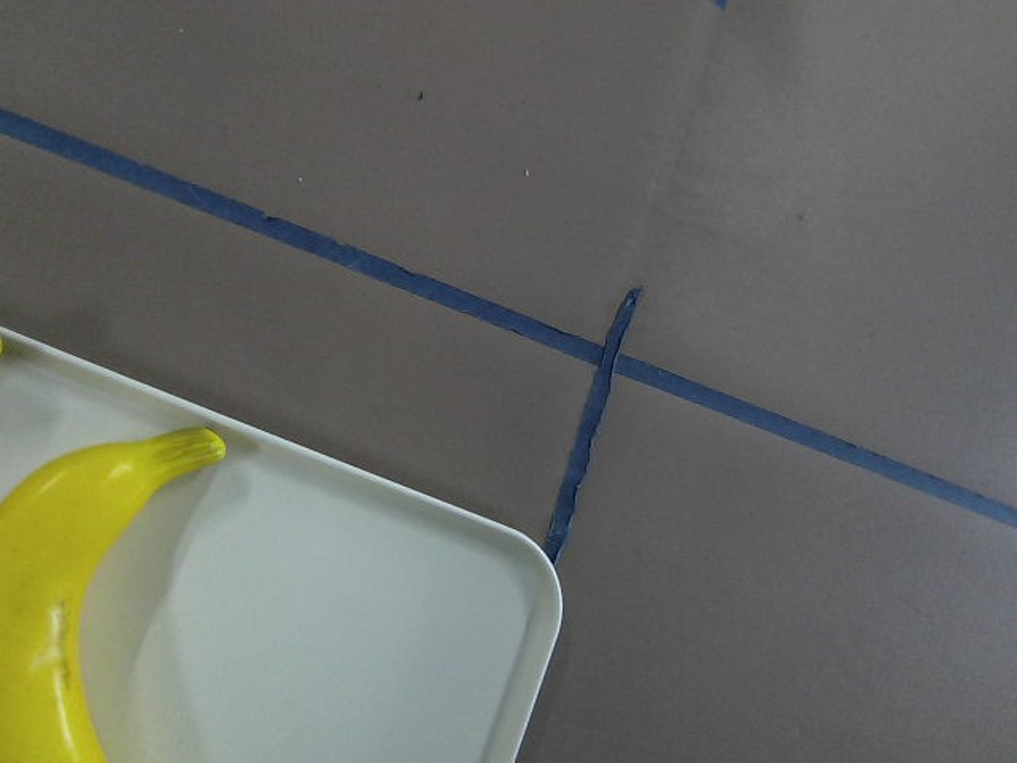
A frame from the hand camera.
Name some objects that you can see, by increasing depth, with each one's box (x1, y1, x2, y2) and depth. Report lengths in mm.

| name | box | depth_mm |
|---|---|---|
| yellow banana | [0, 429, 226, 763] | 260 |
| white tray | [0, 329, 561, 763] | 299 |
| blue tape | [0, 108, 601, 364] | 307 |
| blue tape | [543, 288, 642, 563] | 349 |

